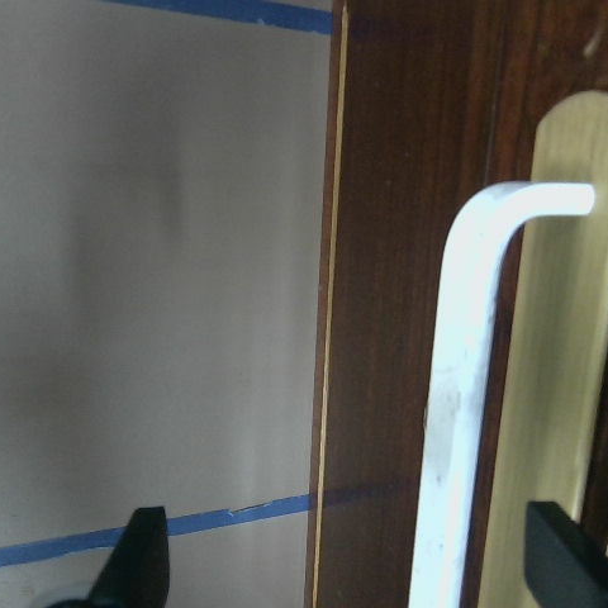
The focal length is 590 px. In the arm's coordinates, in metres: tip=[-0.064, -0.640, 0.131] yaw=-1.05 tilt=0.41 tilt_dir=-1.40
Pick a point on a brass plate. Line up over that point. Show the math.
Brass plate: at (559, 381)
Spot straight below the gripper: (211, 360)
Gap right in the picture ~ 0.056 m
Gap up in the picture ~ 0.037 m, after correcting for the viewing angle (in raw pixels, the point is below the landing spot)
Picture right, in the arm's axes = (cos(yaw), sin(yaw)) = (cos(-1.05), sin(-1.05)) = (0.498, -0.867)
Picture up, in the arm's axes = (-sin(yaw), cos(yaw)) = (0.867, 0.498)
Move = gap right * picture right + gap up * picture up = 0.056 * (0.498, -0.867) + 0.037 * (0.867, 0.498) = (0.060, -0.030) m
Target = tip + move = (-0.064, -0.640) + (0.060, -0.030) = (-0.004, -0.670) m
Length of the move = sqrt(0.060**2 + (-0.030)**2) = 0.067 m
Lined up already (within 0.02 m)? 0.067 >= 0.02, so no
